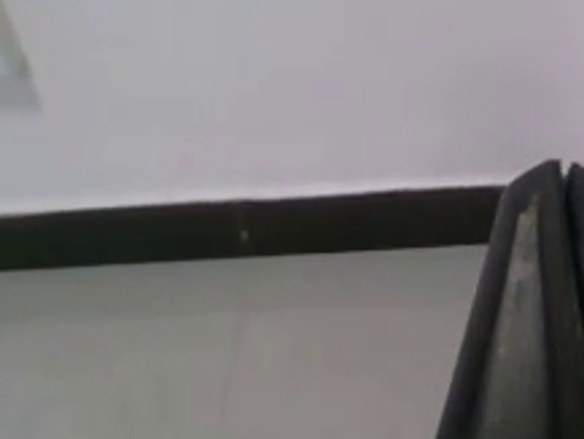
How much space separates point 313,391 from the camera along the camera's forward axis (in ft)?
2.235

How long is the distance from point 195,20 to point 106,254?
0.774 ft

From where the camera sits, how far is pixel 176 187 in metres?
0.752

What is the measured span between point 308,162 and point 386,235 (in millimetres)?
93

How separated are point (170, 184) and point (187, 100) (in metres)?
0.083

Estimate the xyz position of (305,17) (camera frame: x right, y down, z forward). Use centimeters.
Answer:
(1.1, -14.4, 64.2)

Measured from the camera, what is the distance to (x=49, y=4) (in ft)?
2.156

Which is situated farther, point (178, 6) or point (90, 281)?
point (90, 281)

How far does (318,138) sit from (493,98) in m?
0.142

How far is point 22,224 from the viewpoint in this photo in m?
0.782

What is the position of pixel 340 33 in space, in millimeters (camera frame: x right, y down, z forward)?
(36, -135, 646)

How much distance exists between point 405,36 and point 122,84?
21.3 centimetres

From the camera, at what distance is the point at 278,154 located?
722mm

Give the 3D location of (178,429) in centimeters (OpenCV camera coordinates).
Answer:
(-8.1, 15.7, 68.2)

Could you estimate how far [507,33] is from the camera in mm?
630

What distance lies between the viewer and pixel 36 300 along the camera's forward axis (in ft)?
2.596

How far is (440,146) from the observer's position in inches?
27.67

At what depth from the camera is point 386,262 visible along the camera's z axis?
2.474ft

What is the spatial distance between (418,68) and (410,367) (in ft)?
0.755
